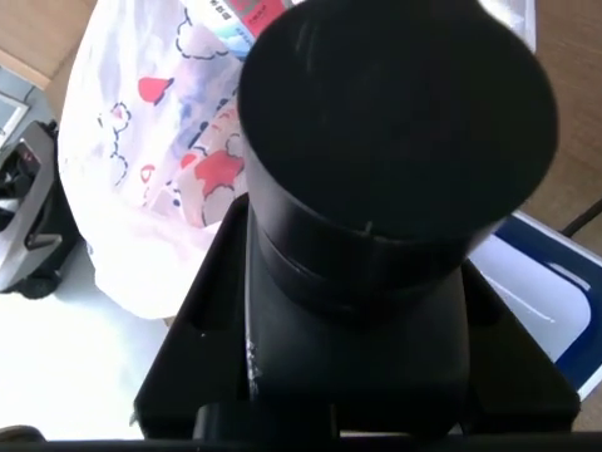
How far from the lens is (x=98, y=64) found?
0.281 m

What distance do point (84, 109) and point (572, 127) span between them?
0.311m

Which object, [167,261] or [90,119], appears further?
[90,119]

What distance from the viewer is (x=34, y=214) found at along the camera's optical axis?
4.853 feet

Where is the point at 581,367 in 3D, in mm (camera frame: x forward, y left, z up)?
(154, -103, -52)

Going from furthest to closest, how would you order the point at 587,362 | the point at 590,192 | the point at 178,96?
the point at 178,96 → the point at 590,192 → the point at 587,362

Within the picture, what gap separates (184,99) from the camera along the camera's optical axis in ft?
1.073

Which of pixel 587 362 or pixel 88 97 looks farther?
pixel 88 97

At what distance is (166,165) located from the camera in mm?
322

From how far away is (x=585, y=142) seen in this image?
0.242 metres

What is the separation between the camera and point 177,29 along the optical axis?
32.9 centimetres

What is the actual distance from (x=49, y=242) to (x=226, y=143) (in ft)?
4.930

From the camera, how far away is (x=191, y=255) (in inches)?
7.81

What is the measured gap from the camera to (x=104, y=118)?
28.4 cm

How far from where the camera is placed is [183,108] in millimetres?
326

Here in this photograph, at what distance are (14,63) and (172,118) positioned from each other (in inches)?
15.26

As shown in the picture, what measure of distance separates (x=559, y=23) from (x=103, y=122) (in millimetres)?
306

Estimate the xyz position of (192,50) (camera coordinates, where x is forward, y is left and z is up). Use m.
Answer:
(0.337, 0.090, 0.145)

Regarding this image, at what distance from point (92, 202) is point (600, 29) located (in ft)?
1.050

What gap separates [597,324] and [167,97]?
30.1 centimetres

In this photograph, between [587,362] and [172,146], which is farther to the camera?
[172,146]

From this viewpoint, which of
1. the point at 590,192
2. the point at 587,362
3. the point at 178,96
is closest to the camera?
the point at 587,362

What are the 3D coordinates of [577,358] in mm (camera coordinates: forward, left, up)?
(156, -103, -49)
